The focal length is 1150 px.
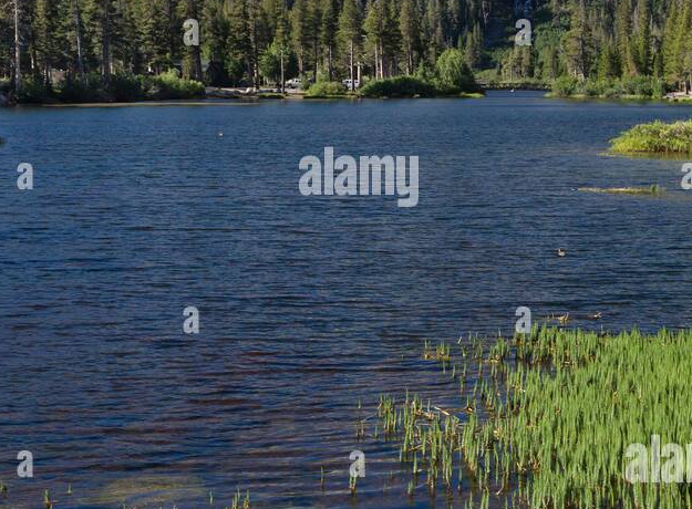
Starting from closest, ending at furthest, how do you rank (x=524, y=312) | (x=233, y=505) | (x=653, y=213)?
1. (x=233, y=505)
2. (x=524, y=312)
3. (x=653, y=213)

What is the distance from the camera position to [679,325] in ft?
88.1

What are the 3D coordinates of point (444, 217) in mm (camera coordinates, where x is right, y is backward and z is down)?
(4048, -47154, -1526)

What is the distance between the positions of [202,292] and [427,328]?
7441mm

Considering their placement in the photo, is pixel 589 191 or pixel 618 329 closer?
pixel 618 329

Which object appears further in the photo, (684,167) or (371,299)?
(684,167)

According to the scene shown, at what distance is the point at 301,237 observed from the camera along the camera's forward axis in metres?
42.0

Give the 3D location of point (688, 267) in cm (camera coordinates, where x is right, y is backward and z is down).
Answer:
(1045, -3503, 39)

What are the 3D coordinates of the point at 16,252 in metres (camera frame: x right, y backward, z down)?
(-10.86, -38.01, -0.06)

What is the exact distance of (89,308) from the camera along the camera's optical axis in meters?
29.4

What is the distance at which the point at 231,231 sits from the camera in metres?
43.5

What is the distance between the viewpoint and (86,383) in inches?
877

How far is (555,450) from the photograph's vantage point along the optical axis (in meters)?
17.3

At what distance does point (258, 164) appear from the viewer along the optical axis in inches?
2789

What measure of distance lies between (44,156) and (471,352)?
2175 inches

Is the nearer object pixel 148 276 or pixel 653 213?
pixel 148 276

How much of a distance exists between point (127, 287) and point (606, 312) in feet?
43.4

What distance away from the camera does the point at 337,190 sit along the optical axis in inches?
2285

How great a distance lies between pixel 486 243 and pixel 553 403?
840 inches

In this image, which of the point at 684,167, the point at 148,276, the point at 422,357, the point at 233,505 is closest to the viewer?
the point at 233,505

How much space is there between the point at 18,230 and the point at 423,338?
21899 mm

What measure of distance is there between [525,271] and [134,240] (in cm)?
1460

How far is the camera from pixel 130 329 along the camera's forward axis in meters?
27.1
